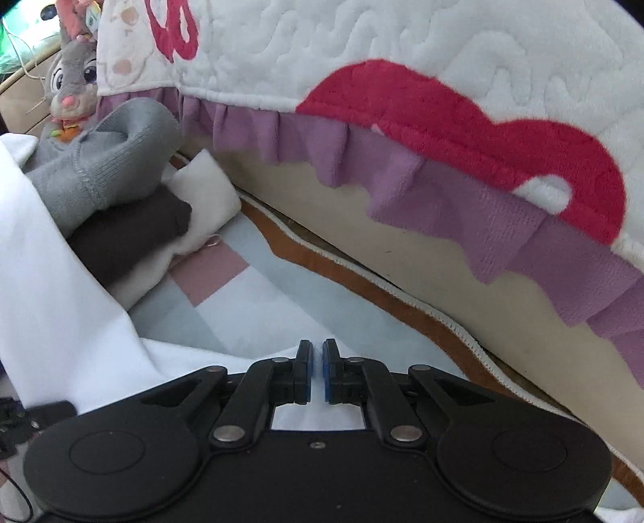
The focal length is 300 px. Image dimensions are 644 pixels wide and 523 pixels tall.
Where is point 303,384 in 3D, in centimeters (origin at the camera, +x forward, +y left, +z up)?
(9.5, 0.5, -3.4)

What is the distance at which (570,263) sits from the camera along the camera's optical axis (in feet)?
0.319

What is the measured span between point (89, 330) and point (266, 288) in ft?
0.508

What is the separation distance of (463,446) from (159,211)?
0.864 feet

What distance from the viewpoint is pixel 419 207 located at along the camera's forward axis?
0.152 metres

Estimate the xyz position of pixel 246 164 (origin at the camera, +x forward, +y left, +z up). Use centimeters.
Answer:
(27.5, 6.9, 11.5)

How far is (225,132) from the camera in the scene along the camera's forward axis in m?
0.238

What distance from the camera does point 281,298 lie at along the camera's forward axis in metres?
0.254

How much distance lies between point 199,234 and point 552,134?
27.4 centimetres

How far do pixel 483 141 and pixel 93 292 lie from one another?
25.4 cm

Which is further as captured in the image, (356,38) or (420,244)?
(420,244)

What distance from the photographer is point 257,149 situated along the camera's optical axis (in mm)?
233

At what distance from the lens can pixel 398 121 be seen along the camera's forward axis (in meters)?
0.127

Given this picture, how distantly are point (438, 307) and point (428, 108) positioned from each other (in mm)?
135

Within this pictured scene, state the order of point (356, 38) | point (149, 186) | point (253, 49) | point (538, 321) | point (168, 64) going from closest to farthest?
point (356, 38), point (538, 321), point (253, 49), point (149, 186), point (168, 64)

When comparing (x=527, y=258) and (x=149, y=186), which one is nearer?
(x=527, y=258)

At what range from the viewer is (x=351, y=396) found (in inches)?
3.75

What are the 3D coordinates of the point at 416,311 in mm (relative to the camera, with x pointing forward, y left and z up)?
(218, -75, -23)

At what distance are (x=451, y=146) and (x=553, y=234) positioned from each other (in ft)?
0.196

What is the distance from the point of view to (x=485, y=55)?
75 mm

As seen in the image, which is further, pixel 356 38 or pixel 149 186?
pixel 149 186

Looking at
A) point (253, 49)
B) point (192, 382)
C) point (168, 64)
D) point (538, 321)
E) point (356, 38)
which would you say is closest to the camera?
point (192, 382)

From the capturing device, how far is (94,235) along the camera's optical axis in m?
0.196
